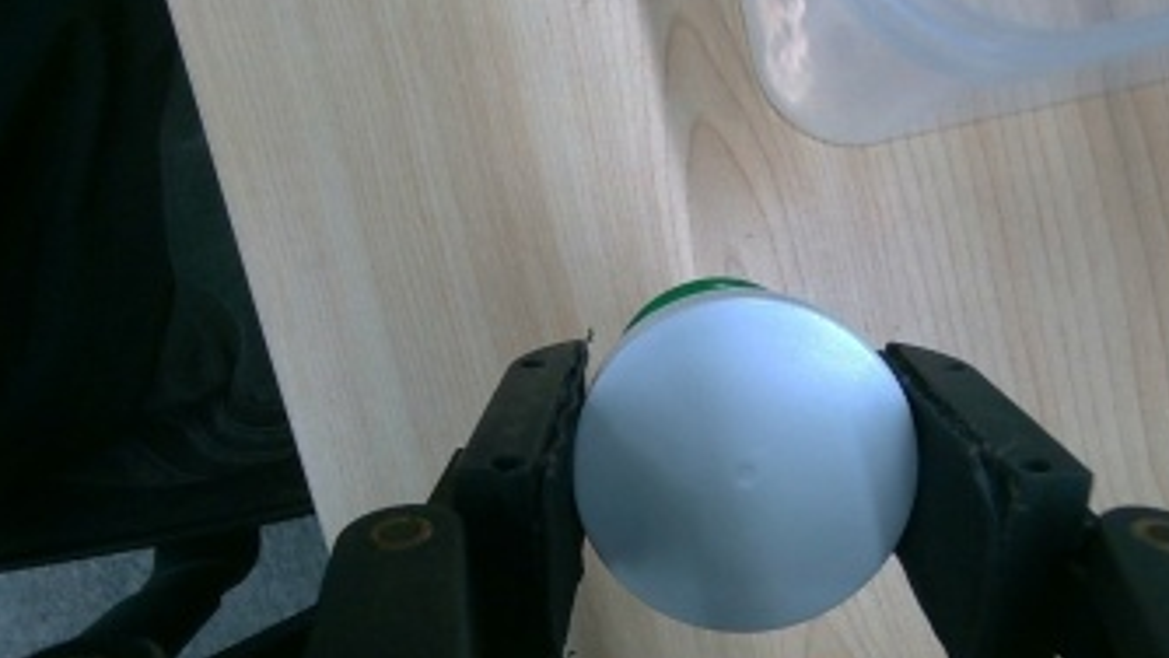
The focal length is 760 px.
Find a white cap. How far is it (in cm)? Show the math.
Location: (740, 463)
Edges: (745, 288), (745, 631)
Span in pixels = 631 - 288 = 343 px
Actual span ~ 3.9 cm
Depth = focal length * actual span / span in pixels = 760 * 3.9 / 343 = 8.6 cm
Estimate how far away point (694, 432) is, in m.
0.083
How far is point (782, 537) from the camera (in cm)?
8.4
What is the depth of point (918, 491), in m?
0.086
